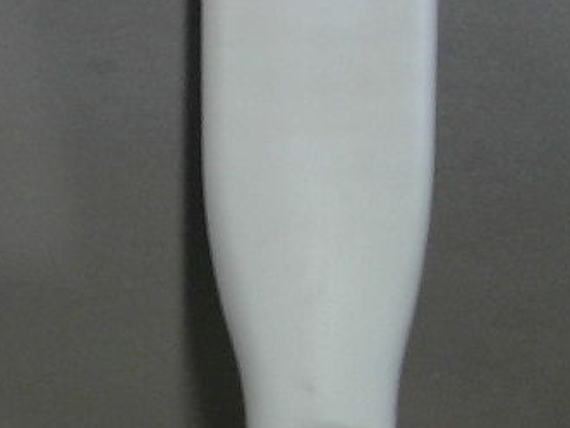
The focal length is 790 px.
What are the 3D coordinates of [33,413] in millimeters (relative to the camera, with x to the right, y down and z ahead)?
(-61, 48, 192)

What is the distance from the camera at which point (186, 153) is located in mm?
190

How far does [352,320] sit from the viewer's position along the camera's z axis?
0.139 metres

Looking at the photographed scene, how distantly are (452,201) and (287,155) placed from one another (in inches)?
2.68

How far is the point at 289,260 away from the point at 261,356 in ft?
0.057

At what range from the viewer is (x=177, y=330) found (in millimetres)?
192

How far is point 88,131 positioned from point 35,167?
0.62 inches

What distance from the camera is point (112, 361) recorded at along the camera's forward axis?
7.55 inches

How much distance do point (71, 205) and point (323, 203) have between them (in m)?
0.078

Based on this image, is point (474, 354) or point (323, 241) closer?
point (323, 241)

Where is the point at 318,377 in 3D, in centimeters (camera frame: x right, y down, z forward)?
(0.6, 2.8, 13.9)

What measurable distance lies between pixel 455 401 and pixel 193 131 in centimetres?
8.9

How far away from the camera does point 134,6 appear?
0.615ft

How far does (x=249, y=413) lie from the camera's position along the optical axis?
0.142m

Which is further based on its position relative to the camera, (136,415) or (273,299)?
(136,415)

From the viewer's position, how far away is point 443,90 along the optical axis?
0.627 feet

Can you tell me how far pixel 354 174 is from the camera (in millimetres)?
139

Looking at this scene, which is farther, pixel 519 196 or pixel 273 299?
pixel 519 196

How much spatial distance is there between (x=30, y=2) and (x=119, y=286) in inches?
2.84

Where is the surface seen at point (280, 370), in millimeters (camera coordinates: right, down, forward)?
(-1, 27, 139)

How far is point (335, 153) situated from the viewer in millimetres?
138
